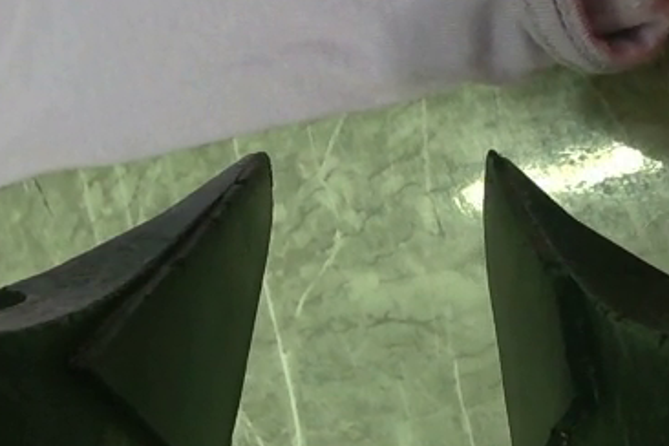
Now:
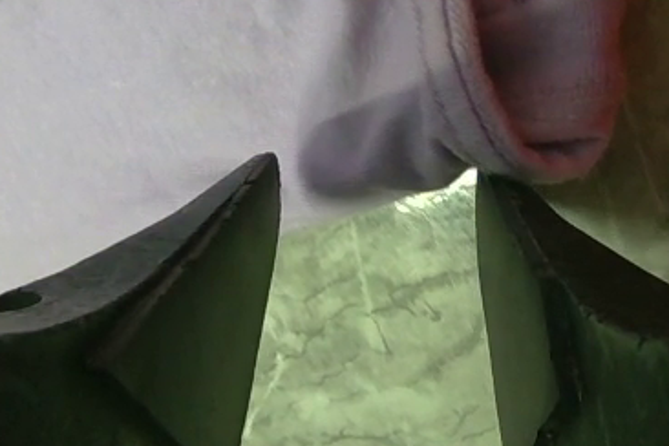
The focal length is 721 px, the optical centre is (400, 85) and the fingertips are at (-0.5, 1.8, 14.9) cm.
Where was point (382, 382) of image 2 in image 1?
[432, 265]
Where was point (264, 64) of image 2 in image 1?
out of view
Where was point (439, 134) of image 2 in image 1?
[520, 16]
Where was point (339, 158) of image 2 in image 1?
[420, 36]
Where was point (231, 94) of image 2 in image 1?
out of view
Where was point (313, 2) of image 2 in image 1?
out of view
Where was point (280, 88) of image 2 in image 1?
out of view
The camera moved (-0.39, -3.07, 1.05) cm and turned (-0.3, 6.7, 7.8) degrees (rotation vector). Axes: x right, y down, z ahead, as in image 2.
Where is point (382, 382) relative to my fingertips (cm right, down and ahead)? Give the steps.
In image 1: (432, 265)
Lens distortion: small
Corrected for the turn = (432, 265) rotated by (0.3, -6.7, -7.8) degrees = (372, 261)
Parallax in y = 261 - 382 = -121 px
Pixels from centre = 261 - 85 = 176 px
Depth = (focal length * move down - pixels from centre * move ahead) / parallax = (721 * (-3.07) - 176 * 1.05) / (-121) = (-2213.47 - 184.8) / (-121) = -2398.27 / (-121) = 19.8 cm
Right of the camera = (x - centre x) * depth / focal length = (382 - 400) * 19.8 / 721 = -0.5 cm
Down from the camera = (y - centre y) * depth / focal length = (382 - 85) * 19.8 / 721 = 8.2 cm
Offset = (right, down, depth) - fingertips = (-0.5, 8.2, 19.8) - (-0.5, 1.8, 14.9) = (0.0, 6.4, 4.9) cm
Between the fingers? no
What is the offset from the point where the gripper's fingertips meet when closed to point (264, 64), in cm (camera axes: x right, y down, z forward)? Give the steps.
In image 1: out of view, so can't triangulate
Depth by eye ≈ 15.8 cm
Right of the camera = (x - centre x) * depth / focal length = (264 - 400) * 15.8 / 721 = -3.0 cm
Down from the camera = (y - centre y) * depth / focal length = (64 - 85) * 15.8 / 721 = -0.5 cm
Offset = (right, down, depth) - fingertips = (-3.0, -0.5, 15.8) - (-0.5, 1.8, 14.9) = (-2.5, -2.3, 0.9) cm
Between the fingers? no
